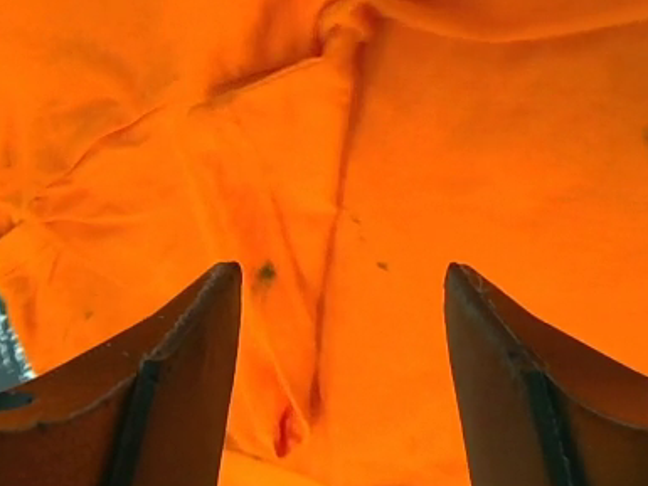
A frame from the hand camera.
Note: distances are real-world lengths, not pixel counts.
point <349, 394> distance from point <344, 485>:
4.8 cm
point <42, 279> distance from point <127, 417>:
28.7 cm
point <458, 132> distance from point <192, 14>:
10.7 cm
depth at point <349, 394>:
27.4 cm
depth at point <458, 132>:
20.7 cm
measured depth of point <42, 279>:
33.9 cm
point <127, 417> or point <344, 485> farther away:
point <344, 485>
